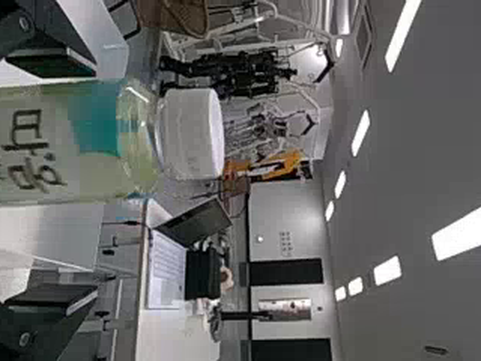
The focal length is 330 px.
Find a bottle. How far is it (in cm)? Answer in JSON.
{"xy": [65, 139], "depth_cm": 13.3}
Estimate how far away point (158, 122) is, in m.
0.140
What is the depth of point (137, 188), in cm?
14.5
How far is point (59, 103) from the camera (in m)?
0.135
